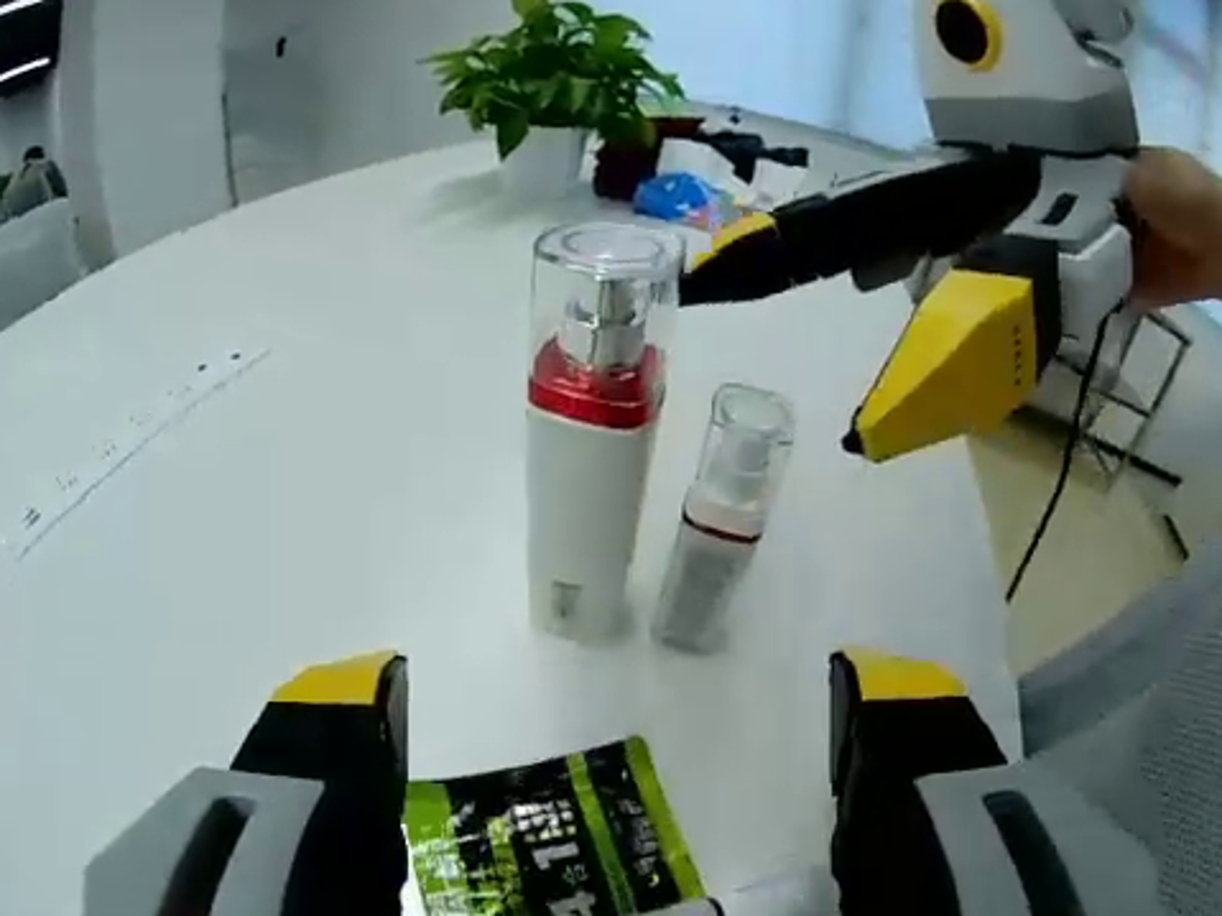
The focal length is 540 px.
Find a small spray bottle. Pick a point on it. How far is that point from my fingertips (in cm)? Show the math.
Where the fingertips would meet: pixel (590, 638), depth ≈ 12.4 cm
Small spray bottle: pixel (748, 429), depth ≈ 15.6 cm
Forward = object depth - fingertip depth = 15.6 - 12.4 = 3.2 cm
Right of the fingertips ≈ 4.6 cm
Down from the fingertips ≈ -5.0 cm
Distance = √(forward² + right² + down²) = √(3.2² + 4.6² + (-5.0)²) = 7.5 cm
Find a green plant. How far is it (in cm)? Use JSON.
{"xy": [567, 70], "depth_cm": 67.8}
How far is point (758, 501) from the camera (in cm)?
16.7
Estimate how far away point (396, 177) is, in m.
0.964
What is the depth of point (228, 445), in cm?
29.6
